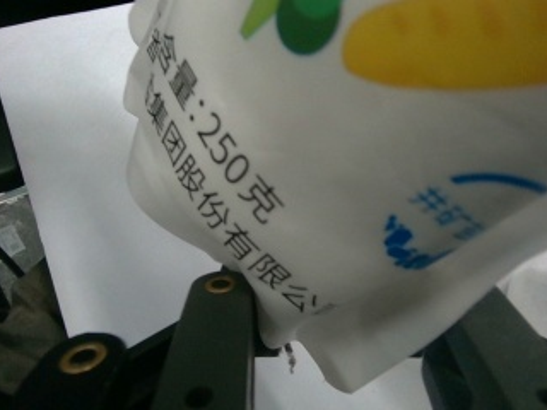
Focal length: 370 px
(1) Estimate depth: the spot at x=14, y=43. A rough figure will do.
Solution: 0.31 m.
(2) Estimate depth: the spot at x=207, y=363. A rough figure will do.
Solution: 0.06 m.
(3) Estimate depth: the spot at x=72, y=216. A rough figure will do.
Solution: 0.19 m.
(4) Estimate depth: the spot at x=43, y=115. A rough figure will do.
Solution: 0.25 m.
